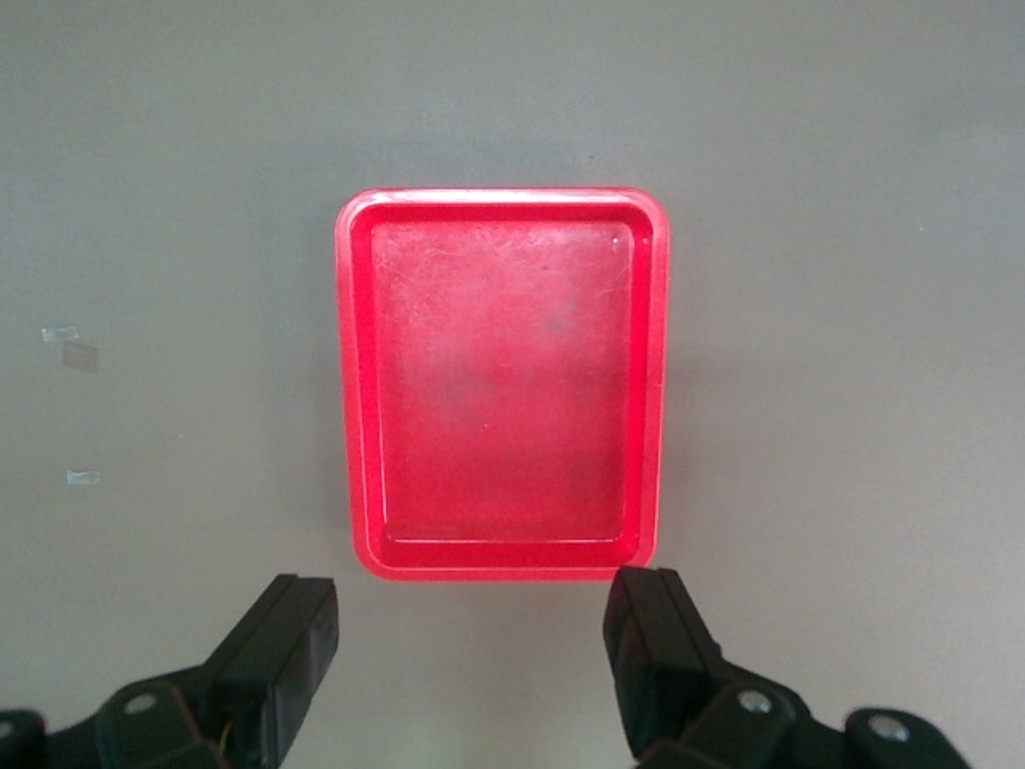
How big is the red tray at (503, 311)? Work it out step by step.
Actual size ≈ 33.0 cm
Edge pixels: (502, 189), (502, 579)
Size in the image = 579 - 189 = 390 px
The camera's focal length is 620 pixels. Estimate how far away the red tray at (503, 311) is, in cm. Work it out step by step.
Distance from the camera = focal length * actual size / size in the image = 620 * 33.0 / 390 = 52.5 cm
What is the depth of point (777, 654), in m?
0.596
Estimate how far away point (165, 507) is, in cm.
57.0
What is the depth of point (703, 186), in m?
0.506
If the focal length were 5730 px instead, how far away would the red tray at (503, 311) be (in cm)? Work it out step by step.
Distance from the camera = focal length * actual size / size in the image = 5730 * 33.0 / 390 = 484.8 cm
